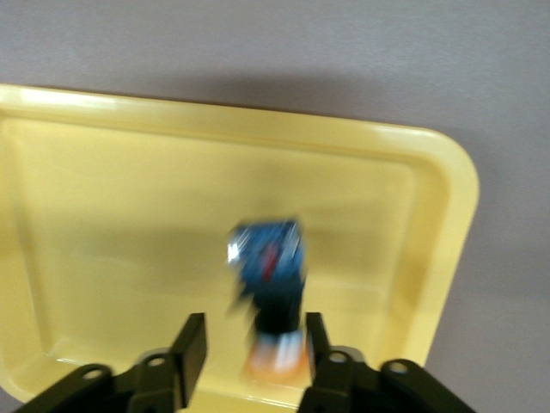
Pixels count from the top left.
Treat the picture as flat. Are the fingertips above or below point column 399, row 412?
above
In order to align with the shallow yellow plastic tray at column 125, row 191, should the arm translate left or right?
left
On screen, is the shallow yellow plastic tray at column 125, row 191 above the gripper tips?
yes
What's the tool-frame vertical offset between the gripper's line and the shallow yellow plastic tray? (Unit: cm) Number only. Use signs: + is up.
6.3
